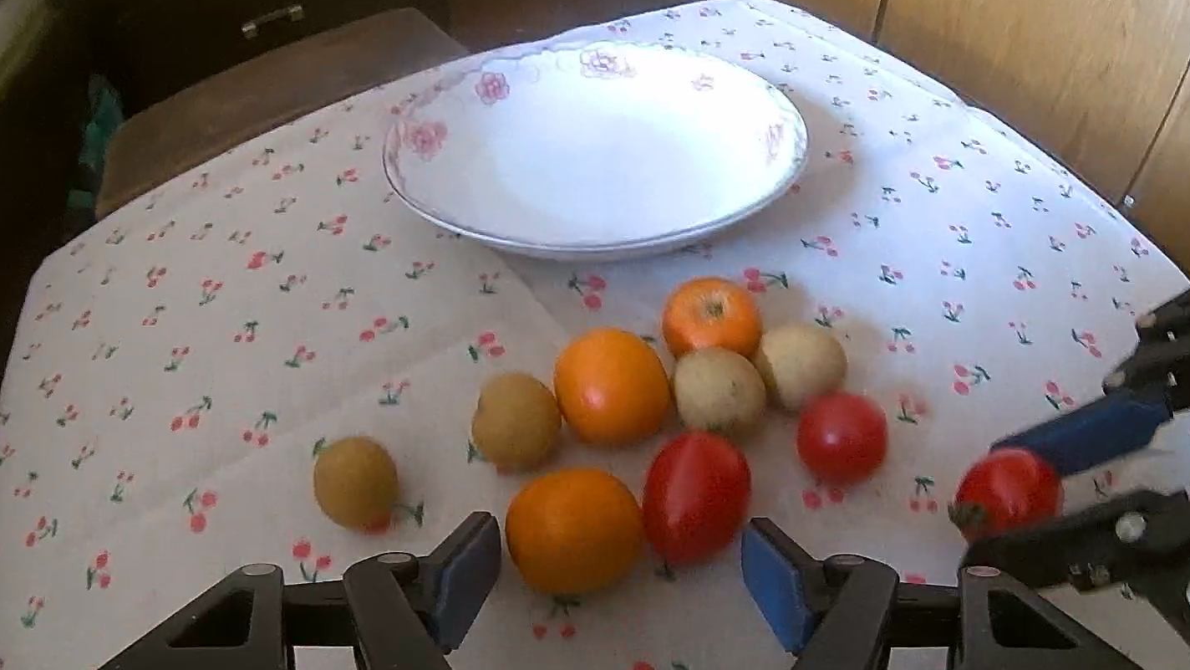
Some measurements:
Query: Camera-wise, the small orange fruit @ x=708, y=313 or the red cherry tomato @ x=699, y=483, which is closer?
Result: the red cherry tomato
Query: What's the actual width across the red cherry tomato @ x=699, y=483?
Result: 0.029 m
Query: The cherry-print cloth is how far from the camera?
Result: 0.229 m
